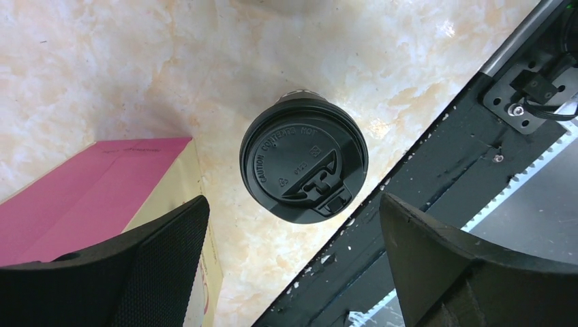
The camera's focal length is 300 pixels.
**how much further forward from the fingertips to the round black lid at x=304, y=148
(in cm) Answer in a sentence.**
Ignoring sideways offset, the round black lid at x=304, y=148 is ahead of the fingertips along the gripper's pointing direction by 4.9 cm.

